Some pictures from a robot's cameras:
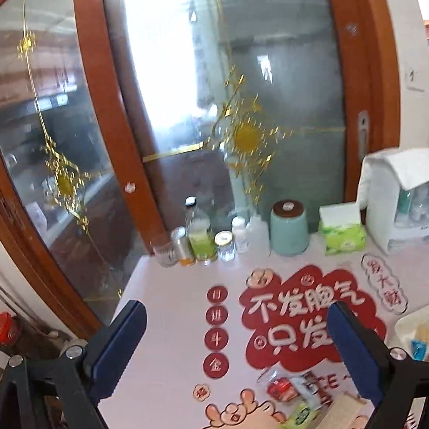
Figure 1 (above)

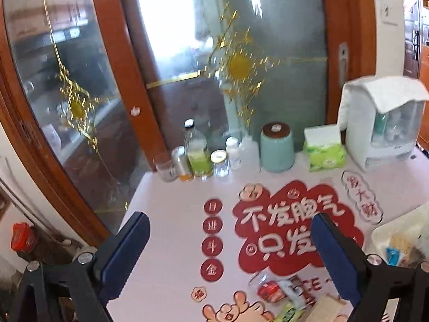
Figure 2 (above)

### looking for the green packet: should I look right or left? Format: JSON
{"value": "right"}

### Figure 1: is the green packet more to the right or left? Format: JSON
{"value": "right"}

